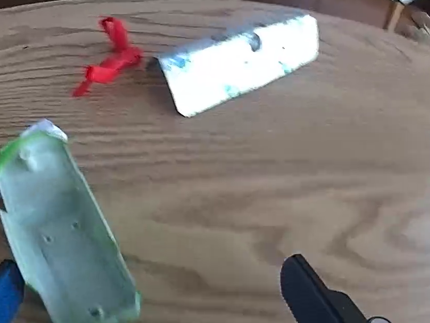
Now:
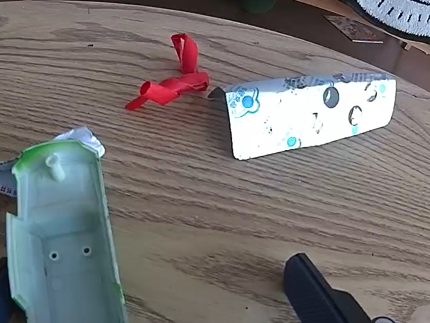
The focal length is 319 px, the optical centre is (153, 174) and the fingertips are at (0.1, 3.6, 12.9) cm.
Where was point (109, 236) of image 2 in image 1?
[96, 206]
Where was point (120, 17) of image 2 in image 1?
[45, 15]
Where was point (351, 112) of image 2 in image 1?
[279, 53]
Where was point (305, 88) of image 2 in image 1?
[231, 41]
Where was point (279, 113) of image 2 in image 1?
[212, 68]
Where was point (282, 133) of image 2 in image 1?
[220, 85]
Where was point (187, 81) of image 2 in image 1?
[124, 57]
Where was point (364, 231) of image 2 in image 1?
[314, 152]
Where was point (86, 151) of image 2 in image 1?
[52, 139]
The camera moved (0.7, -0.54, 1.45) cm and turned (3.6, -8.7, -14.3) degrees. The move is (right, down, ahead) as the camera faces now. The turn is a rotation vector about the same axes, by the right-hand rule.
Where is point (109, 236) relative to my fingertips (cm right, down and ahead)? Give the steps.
Same point in image 1: (96, 206)
Lens distortion: small
Corrected for the turn = (96, 206) rotated by (-3.6, 8.7, 14.3) degrees = (136, 217)
Disparity in x = 136 - 109 = 27 px
Pixels from centre = 136 - 153 = -17 px
Depth = (focal length * move right - pixels from centre * move ahead) / disparity = (319 * 0.7 - (-17) * 1.45) / 27 = (223.3 - (-24.65)) / 27 = 247.95 / 27 = 9.2 cm
Right of the camera = (x - centre x) * depth / focal length = (109 - 153) * 9.2 / 319 = -1.3 cm
Down from the camera = (y - centre y) * depth / focal length = (236 - 174) * 9.2 / 319 = 1.8 cm
Offset = (right, down, depth) - fingertips = (-1.3, 1.8, 9.2) - (0.1, 3.6, 12.9) = (-1.4, -1.8, -3.7) cm
If I closed now, would that point be between the fingertips? no
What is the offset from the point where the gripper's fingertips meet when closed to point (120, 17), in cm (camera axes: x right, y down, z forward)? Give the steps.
Same point in image 1: (45, 15)
Lens distortion: too large to triangulate
Depth by eye: about 22.9 cm
Right of the camera: about -2.7 cm
Down from the camera: about -12.3 cm
Offset = (right, down, depth) - fingertips = (-2.7, -12.3, 22.9) - (0.1, 3.6, 12.9) = (-2.8, -15.9, 10.0) cm
If I closed now, would that point be between the fingertips? no
